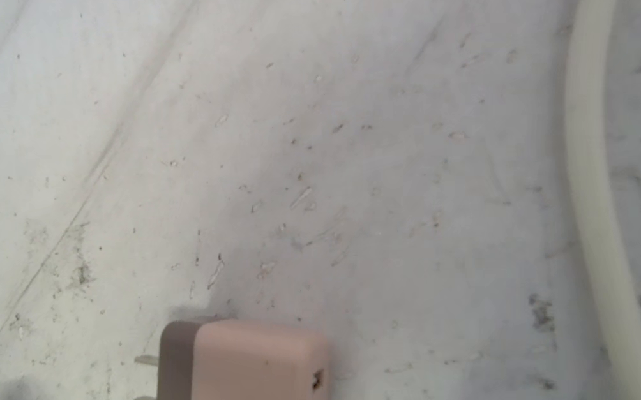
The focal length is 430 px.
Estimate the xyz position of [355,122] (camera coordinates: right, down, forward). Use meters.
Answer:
(0.009, -0.021, 0.138)

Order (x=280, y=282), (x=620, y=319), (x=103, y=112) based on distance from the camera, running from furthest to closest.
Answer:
(x=103, y=112) > (x=280, y=282) > (x=620, y=319)

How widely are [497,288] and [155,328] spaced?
110 millimetres

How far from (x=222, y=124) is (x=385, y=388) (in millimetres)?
95

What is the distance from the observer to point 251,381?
0.357ft

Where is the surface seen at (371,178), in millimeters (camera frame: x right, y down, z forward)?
(13, -5, 134)

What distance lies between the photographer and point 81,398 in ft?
0.501

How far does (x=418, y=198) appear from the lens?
5.11 inches

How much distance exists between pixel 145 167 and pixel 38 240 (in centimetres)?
6.5

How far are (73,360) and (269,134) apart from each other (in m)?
0.116

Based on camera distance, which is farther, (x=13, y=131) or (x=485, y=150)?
(x=13, y=131)

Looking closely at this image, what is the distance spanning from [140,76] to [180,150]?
36 mm

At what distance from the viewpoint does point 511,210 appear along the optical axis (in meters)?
0.123

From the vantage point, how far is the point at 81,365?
0.155m

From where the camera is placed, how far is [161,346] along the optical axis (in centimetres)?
11.7

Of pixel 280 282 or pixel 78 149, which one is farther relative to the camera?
pixel 78 149

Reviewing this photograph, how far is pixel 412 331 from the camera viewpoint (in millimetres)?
125

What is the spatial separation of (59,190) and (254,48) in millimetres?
102

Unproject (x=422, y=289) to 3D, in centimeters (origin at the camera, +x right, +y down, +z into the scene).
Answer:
(2.6, 2.3, 12.6)

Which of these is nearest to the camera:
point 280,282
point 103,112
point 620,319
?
point 620,319

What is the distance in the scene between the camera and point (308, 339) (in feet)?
0.376

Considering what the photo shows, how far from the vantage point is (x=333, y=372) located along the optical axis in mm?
129

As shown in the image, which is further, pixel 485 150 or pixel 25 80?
pixel 25 80
